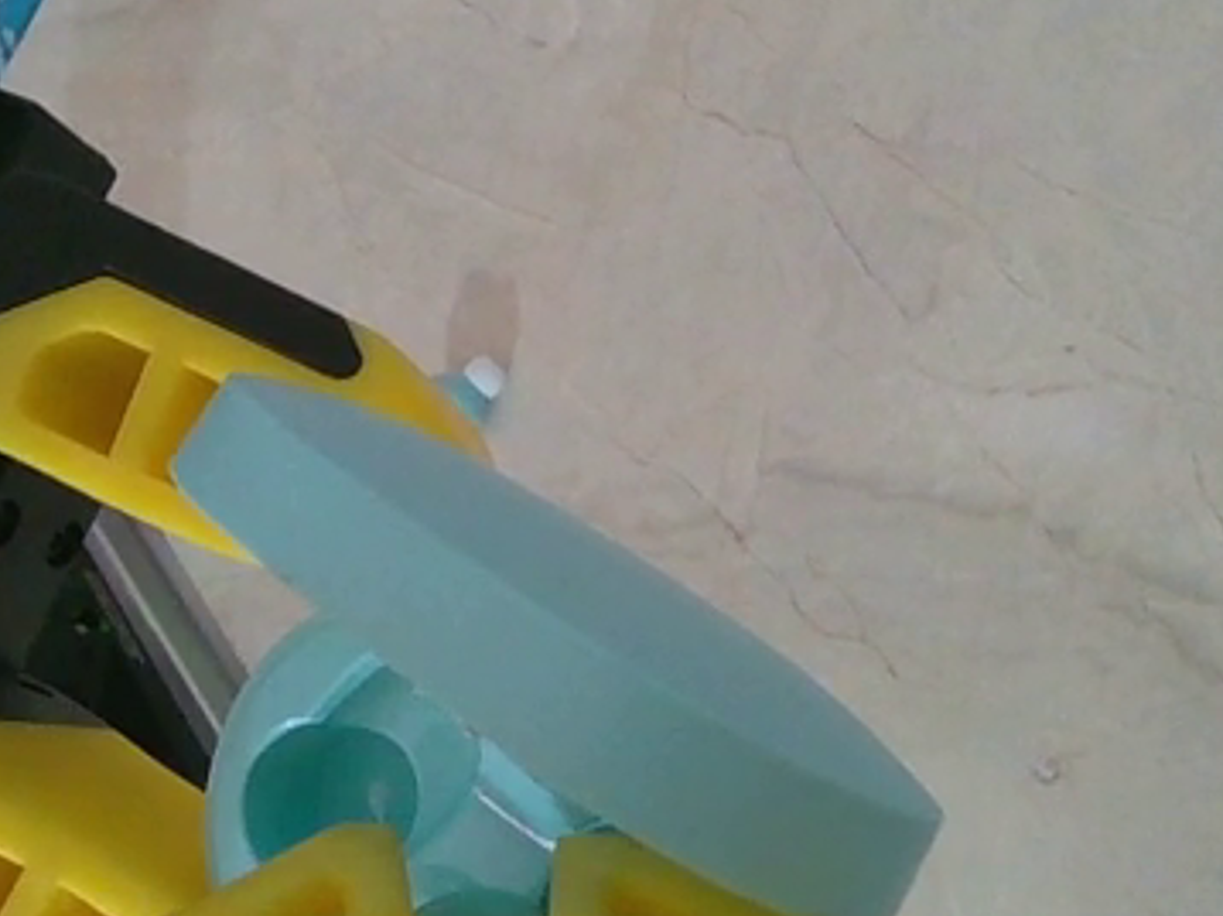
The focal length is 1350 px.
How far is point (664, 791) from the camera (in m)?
0.072
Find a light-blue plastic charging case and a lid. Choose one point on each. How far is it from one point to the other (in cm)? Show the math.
Light-blue plastic charging case: at (503, 688), depth: about 7.4 cm
Lid: at (596, 671), depth: about 7.3 cm
Gap in the image plane: about 0.5 cm
Depth gap = 7.4 - 7.3 = 0.1 cm
Total distance = sqrt(gap in the image plane^2 + depth gap^2) = sqrt(0.5^2 + 0.1^2) = 0.5 cm
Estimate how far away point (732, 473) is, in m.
0.340
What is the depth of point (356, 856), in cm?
8.5
